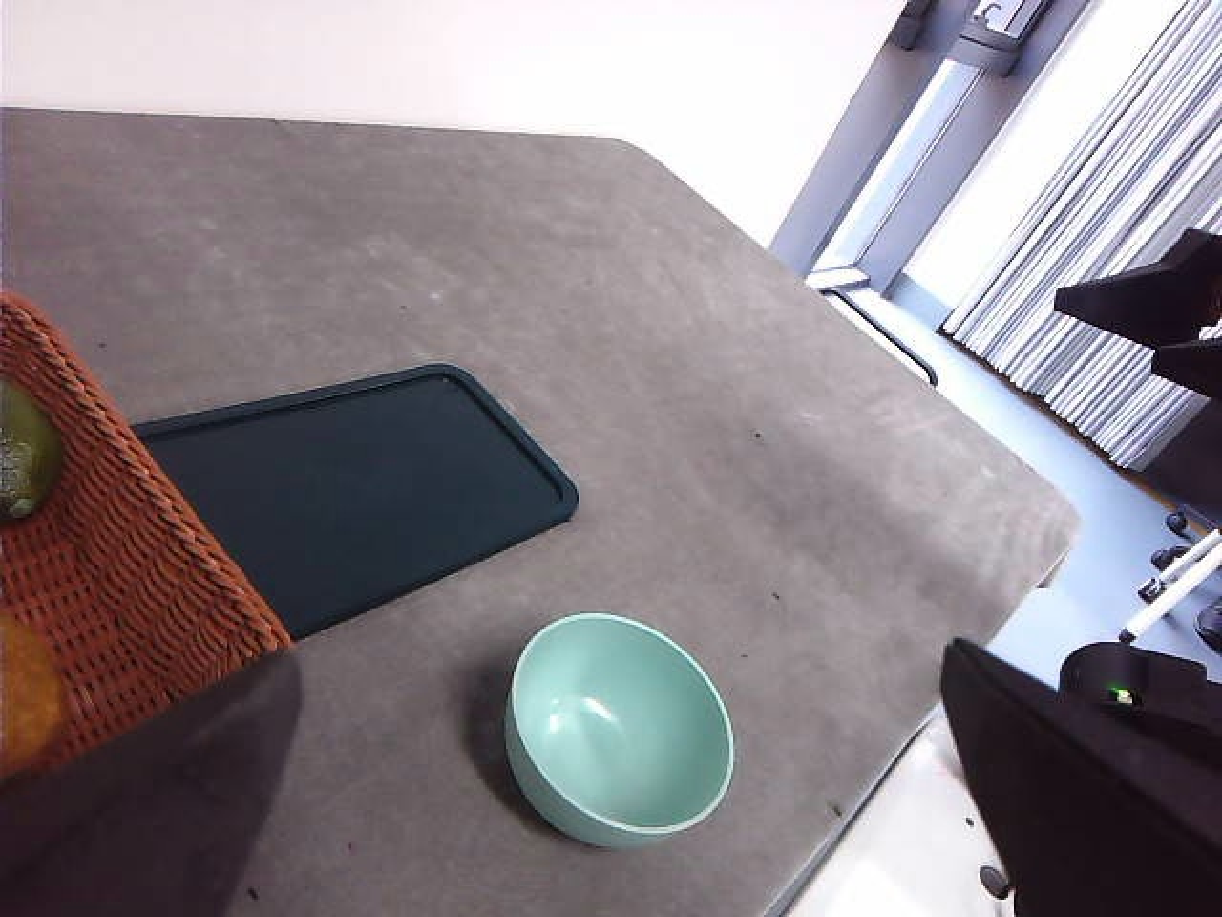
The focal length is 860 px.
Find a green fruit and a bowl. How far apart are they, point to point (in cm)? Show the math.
Green fruit: at (31, 449), depth ≈ 39.5 cm
Bowl: at (617, 725), depth ≈ 48.1 cm
Difference across the image ≈ 30.6 cm
Depth difference = 48.1 − 39.5 = 8.6 cm
Distance = √(difference across the image² + depth difference²) = √(30.6² + 8.6²) = 31.8 cm
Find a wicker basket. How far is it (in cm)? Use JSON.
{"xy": [146, 612], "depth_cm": 39.6}
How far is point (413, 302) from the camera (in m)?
0.720
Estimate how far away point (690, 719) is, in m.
0.471
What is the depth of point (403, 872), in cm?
38.6
